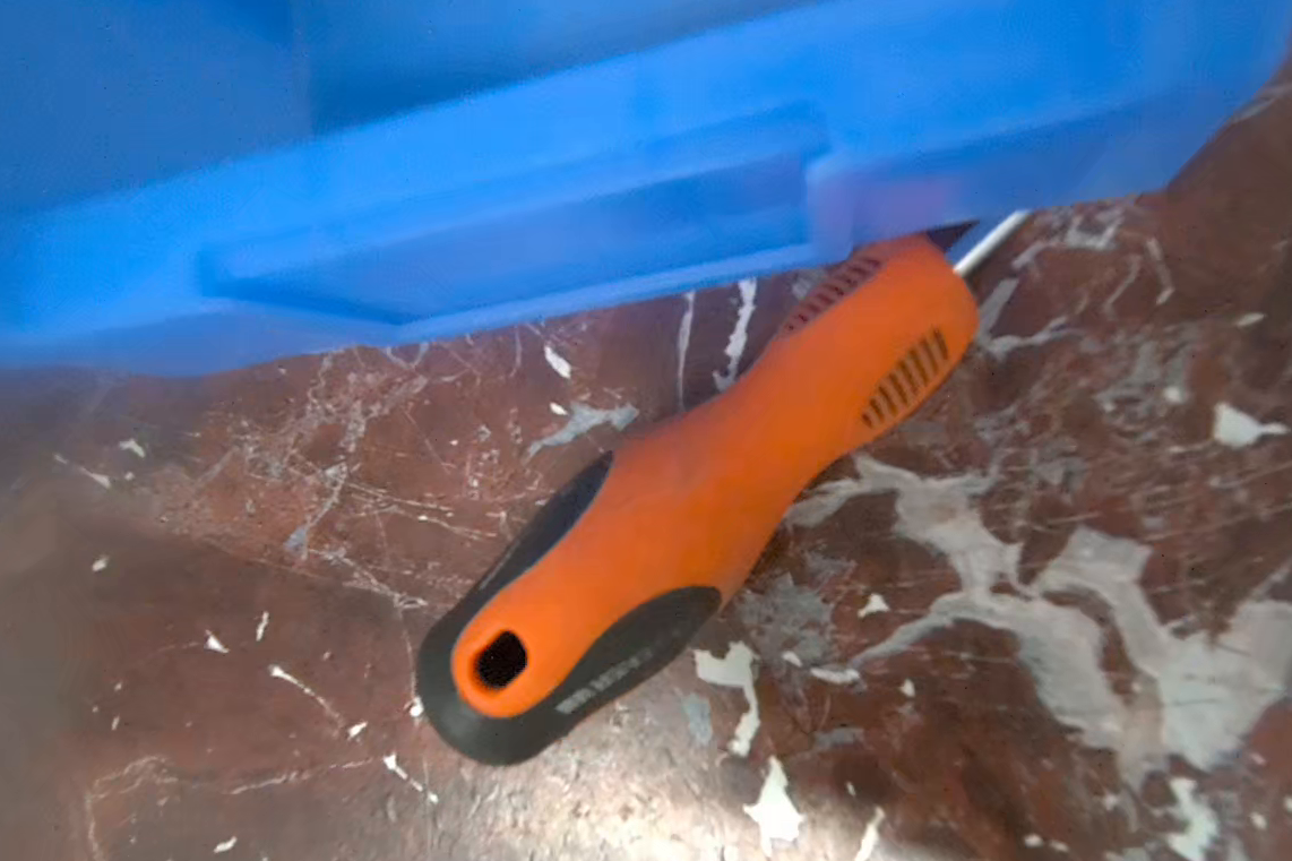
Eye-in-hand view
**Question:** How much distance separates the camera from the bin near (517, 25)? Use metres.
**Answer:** 0.135m.

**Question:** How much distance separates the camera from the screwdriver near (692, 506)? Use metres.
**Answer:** 0.108m.

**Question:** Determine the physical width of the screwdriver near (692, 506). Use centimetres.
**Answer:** 2.5cm.

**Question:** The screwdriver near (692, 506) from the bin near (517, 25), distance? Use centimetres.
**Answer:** 9.0cm.

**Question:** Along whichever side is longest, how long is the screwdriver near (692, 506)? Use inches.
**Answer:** 3.9in.

